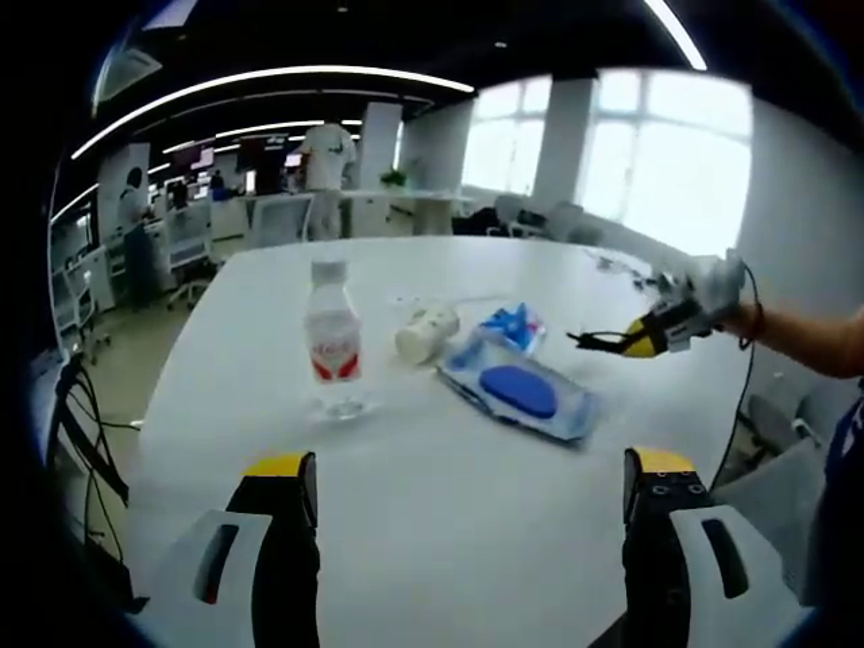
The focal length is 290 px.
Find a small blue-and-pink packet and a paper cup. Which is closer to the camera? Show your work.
Small blue-and-pink packet: pixel (515, 324), depth ≈ 50.0 cm
Paper cup: pixel (427, 332), depth ≈ 38.7 cm
Comparison: 38.7 < 50.0
Closer to the camera: paper cup
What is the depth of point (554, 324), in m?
0.58
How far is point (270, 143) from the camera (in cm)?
210.5
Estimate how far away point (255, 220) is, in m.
1.12
